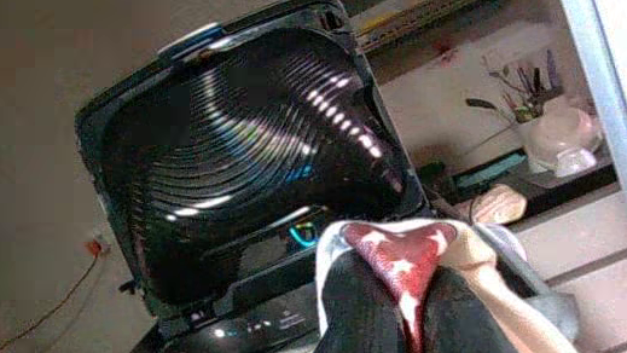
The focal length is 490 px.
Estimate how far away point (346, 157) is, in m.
0.698
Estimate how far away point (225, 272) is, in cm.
78.1
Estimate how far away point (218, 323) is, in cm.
81.3
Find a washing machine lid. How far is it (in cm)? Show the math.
Location: (251, 138)
Edges: (109, 218), (380, 101)
Span in the image = √((380 - 109)² + (218 - 101)²) = 295 px
Actual span ≈ 45.9 cm
Depth = focal length × actual span / span in the image = 490 × 45.9 / 295 = 76.2 cm
